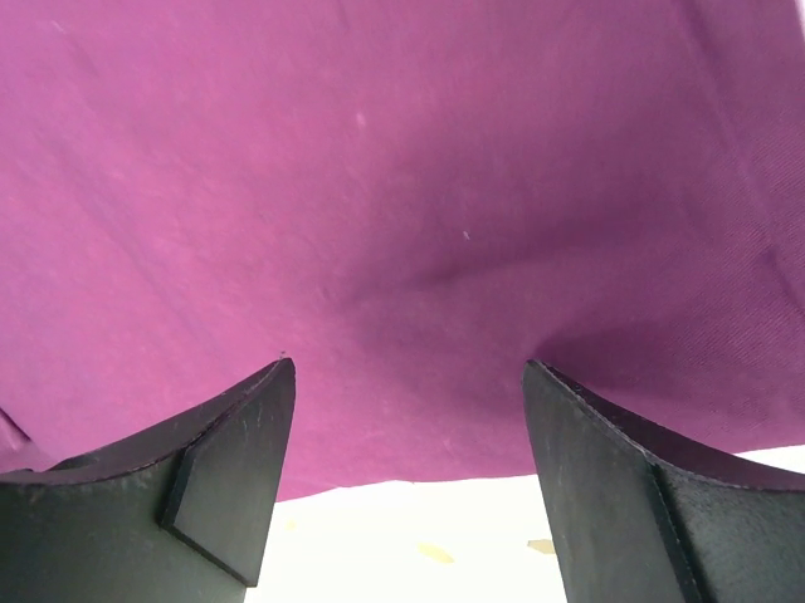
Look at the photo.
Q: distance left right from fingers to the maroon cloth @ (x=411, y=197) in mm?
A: right: 1 millimeter
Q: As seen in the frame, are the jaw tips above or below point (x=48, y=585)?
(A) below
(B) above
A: B
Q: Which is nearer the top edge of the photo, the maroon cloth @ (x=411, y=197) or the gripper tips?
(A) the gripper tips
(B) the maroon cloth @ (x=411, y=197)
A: B
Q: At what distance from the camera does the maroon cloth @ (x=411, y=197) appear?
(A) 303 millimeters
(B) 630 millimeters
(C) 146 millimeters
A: C
